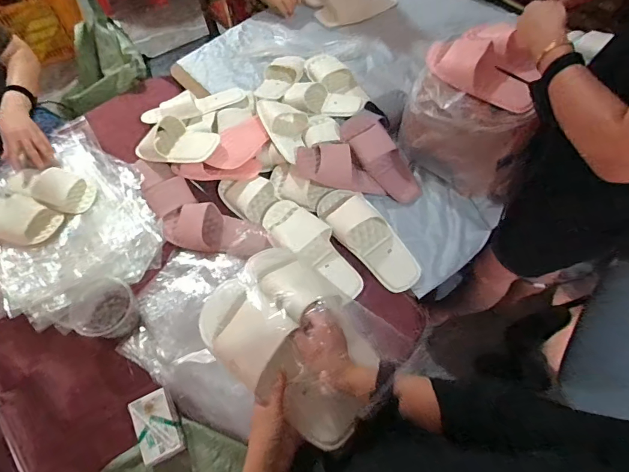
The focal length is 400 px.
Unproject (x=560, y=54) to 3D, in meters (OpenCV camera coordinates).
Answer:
(0.354, -0.261, 0.580)

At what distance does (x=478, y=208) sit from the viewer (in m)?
0.894

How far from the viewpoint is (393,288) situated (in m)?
0.832

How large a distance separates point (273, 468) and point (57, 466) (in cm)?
44.8

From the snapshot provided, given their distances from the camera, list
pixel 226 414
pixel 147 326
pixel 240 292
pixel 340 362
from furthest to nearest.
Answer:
pixel 147 326 > pixel 226 414 > pixel 240 292 > pixel 340 362

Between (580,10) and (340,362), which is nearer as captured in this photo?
(340,362)

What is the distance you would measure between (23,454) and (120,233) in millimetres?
427

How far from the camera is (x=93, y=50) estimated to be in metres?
1.282

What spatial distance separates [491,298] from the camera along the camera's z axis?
1.091 meters

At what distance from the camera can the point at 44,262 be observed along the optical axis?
81.6 centimetres

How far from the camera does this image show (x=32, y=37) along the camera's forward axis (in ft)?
5.897

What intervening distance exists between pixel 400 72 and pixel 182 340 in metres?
0.836

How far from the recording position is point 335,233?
86.2cm

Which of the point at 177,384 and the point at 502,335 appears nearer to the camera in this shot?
the point at 177,384

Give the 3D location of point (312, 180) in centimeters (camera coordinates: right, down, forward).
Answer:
(-0.3, -12.2, 88.6)

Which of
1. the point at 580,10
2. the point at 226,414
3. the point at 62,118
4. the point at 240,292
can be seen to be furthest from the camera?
the point at 62,118

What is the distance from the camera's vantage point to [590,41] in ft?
3.111

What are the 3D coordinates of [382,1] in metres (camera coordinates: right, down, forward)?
(0.193, -0.671, 1.156)

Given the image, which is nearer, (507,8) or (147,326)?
(147,326)

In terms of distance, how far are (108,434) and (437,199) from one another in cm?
79.8

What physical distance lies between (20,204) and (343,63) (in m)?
0.849

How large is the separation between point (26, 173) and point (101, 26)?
0.560 meters

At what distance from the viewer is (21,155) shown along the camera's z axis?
36.74 inches
